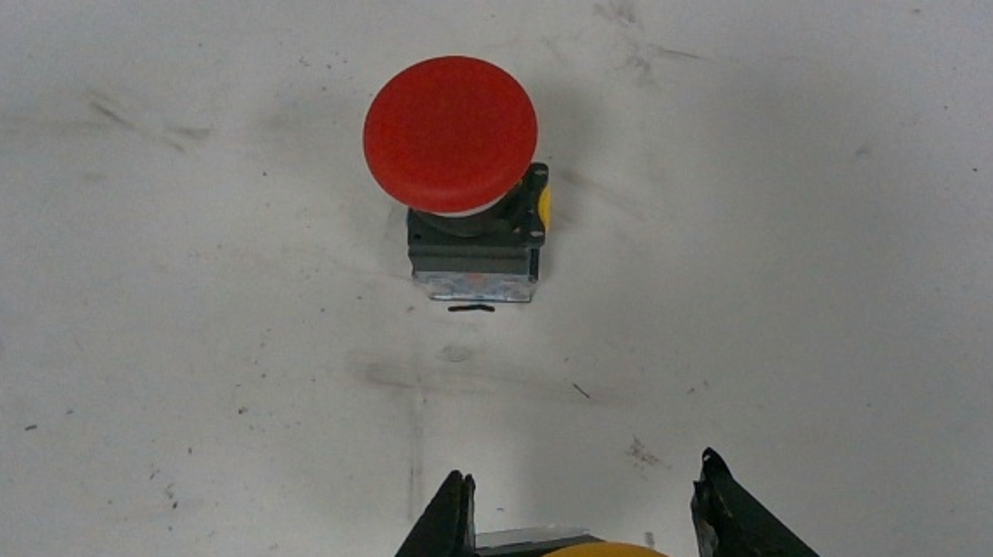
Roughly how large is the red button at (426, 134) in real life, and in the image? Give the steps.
Physical size ~ 3.7 cm
Edges: (364, 134), (535, 134)
Apparent size = 535 - 364 = 171 px
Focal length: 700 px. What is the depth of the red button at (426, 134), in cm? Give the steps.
Depth = focal length * physical size / apparent size = 700 * 3.7 / 171 = 15.1 cm
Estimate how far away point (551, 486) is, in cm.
19.8
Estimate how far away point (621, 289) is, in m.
0.214
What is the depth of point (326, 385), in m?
0.212
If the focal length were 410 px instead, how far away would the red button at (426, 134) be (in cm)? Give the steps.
Depth = focal length * physical size / apparent size = 410 * 3.7 / 171 = 8.9 cm
